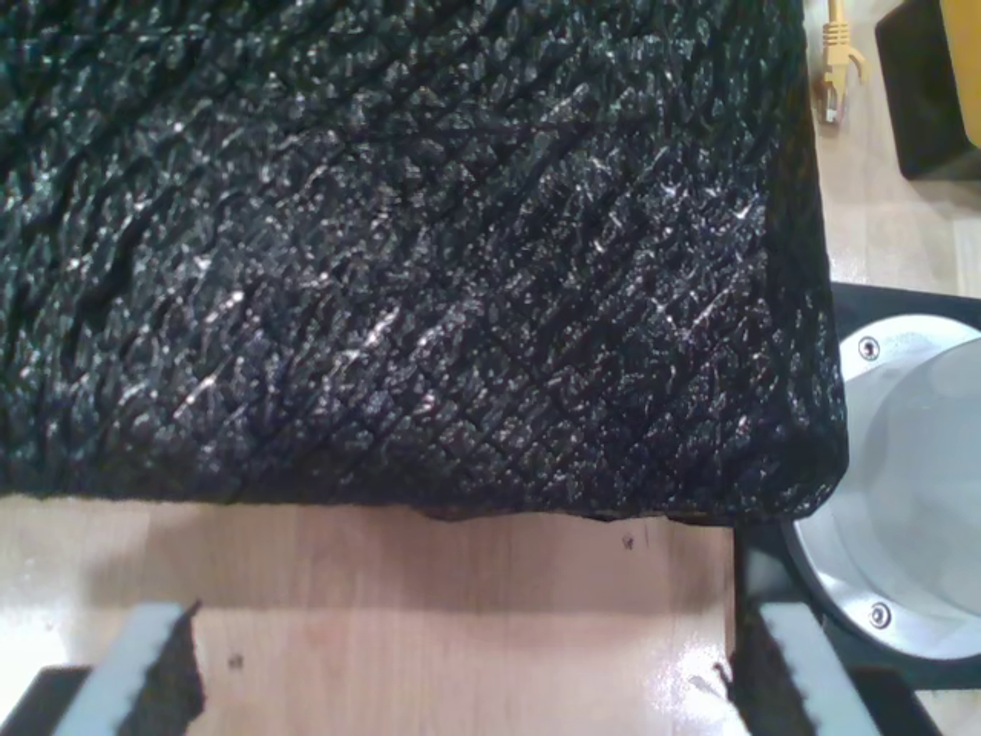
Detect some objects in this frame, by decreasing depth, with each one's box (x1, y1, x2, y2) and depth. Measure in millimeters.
1. black and yellow box: [877, 0, 981, 179]; 350 mm
2. yellow ethernet cable: [823, 0, 866, 124]; 347 mm
3. black quilted bag: [0, 0, 848, 523]; 211 mm

